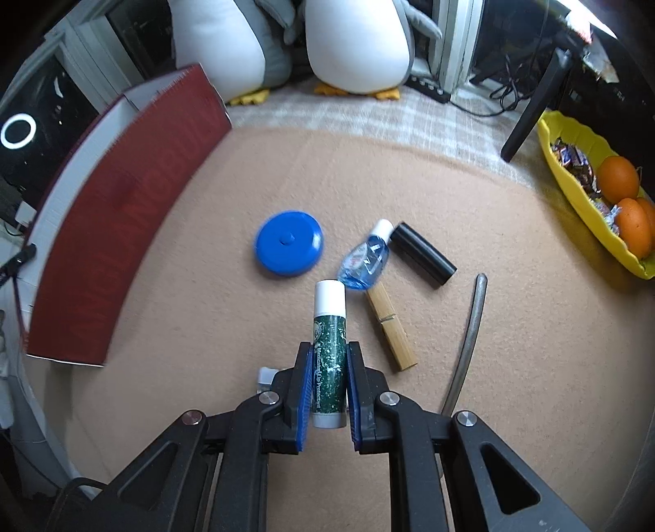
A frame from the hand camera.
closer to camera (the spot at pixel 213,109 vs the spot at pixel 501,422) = The spot at pixel 501,422
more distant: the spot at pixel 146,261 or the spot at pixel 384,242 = The spot at pixel 146,261
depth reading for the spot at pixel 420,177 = 0.20m
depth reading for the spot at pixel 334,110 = 0.24m
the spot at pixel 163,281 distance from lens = 0.20m
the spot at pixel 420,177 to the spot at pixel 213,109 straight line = 0.22m
